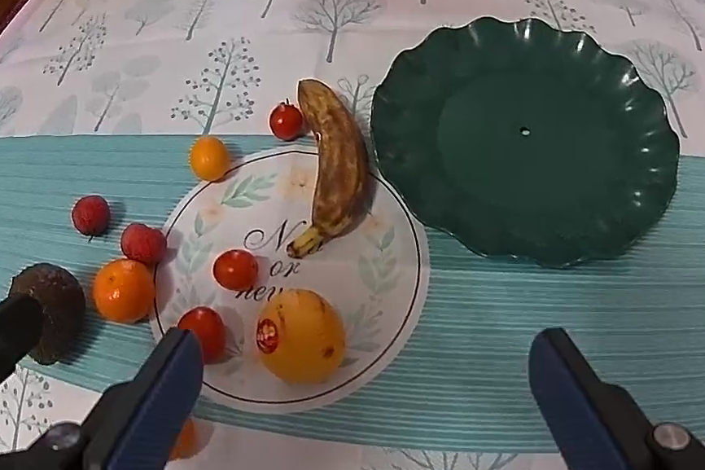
In this image, the depth of the empty dark green scalloped plate is roughly 36.5 cm.
The stickered orange is approximately 5.1 cm in width.
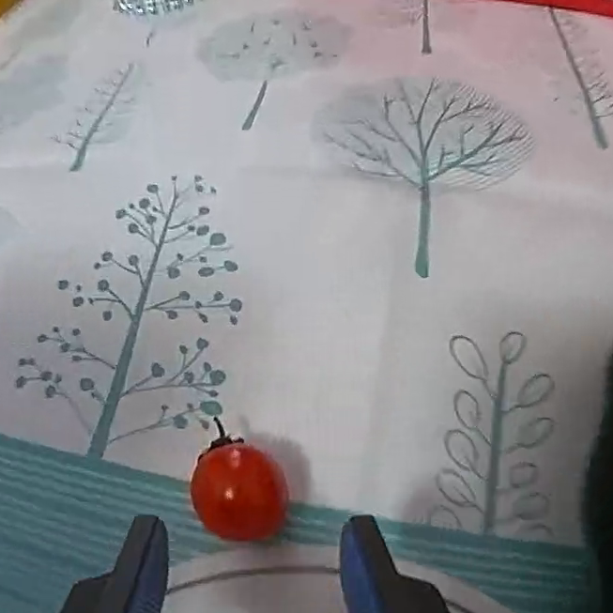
In this image, the depth of the small red cherry tomato is roughly 15.1 cm.
The small red cherry tomato is approximately 2.9 cm in width.
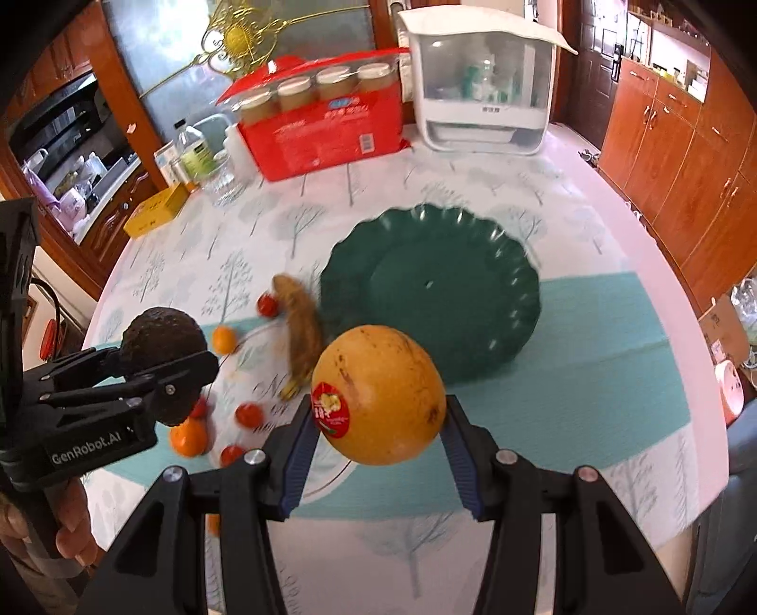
In this image, the depth of the empty green plate is roughly 30.5 cm.
The yellow stickered fruit is approximately 4.7 cm in width.
